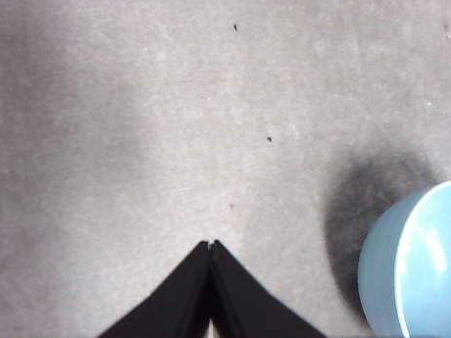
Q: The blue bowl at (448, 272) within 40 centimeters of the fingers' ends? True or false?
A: True
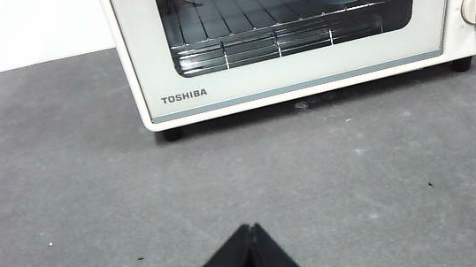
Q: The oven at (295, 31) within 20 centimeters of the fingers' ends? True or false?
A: False
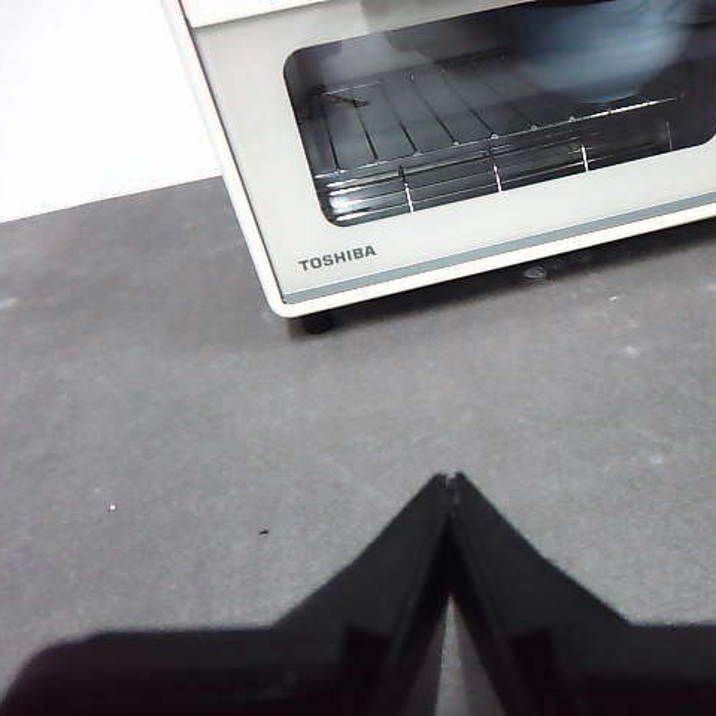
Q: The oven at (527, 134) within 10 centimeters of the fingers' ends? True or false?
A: False
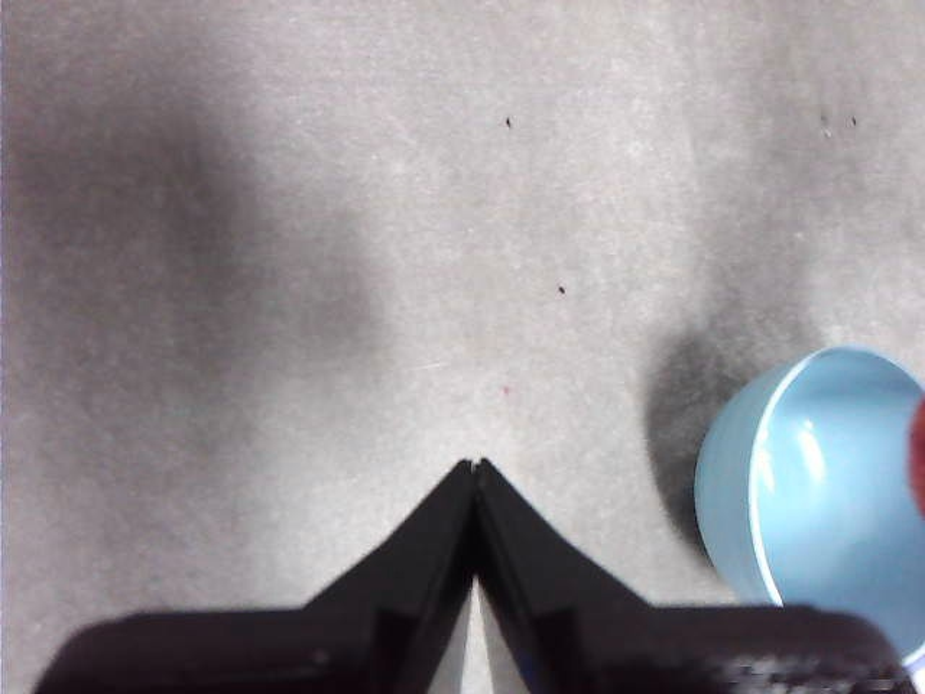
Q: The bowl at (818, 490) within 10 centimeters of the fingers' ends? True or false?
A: False
